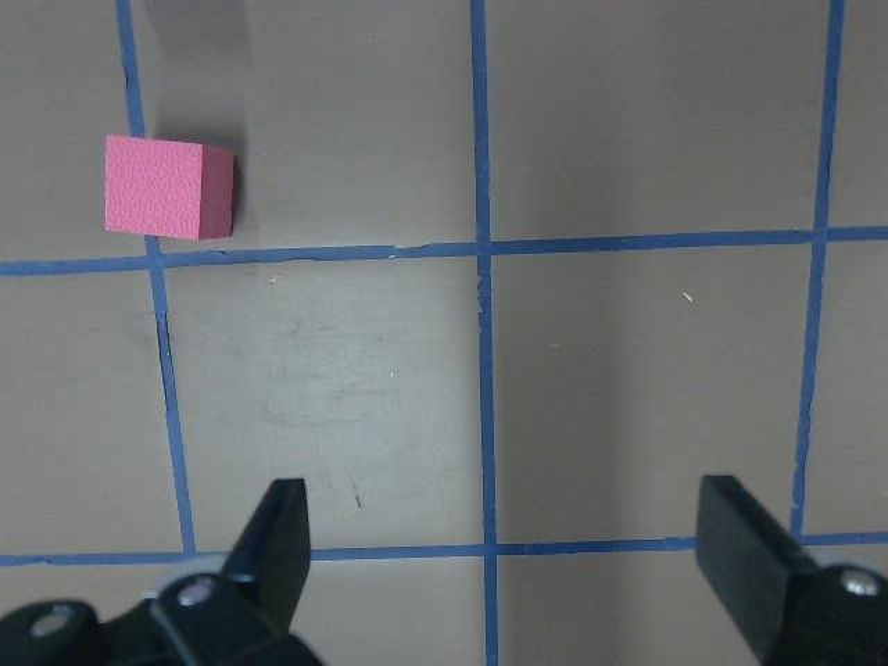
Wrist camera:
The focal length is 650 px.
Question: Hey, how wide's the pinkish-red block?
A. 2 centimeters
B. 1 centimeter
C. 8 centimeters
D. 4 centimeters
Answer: C.

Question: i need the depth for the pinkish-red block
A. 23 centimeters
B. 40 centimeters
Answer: B.

